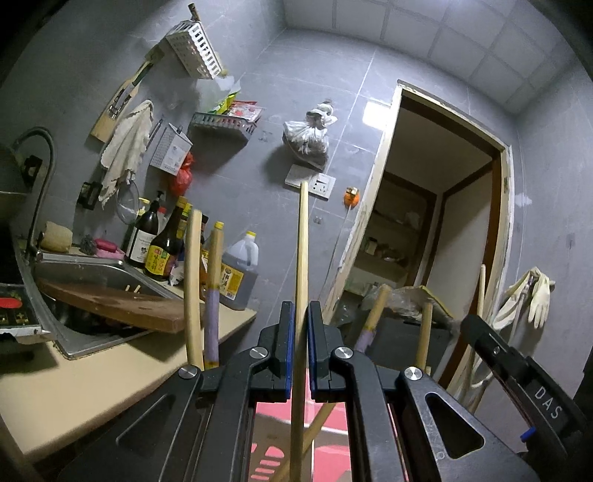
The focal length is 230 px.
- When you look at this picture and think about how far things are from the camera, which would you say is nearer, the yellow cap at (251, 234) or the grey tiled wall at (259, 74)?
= yellow cap
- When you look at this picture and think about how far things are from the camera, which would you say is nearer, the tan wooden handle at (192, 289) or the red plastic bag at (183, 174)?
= tan wooden handle
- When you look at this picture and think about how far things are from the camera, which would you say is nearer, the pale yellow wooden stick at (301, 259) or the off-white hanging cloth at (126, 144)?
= pale yellow wooden stick
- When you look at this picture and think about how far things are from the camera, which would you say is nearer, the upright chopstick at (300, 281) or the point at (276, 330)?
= point at (276, 330)
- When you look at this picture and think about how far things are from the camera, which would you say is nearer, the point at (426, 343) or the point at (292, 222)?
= point at (426, 343)
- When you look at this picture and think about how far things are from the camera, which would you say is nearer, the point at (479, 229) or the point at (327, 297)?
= point at (327, 297)
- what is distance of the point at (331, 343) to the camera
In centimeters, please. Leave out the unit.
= 8.7
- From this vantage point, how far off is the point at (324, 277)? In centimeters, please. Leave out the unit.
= 77.5
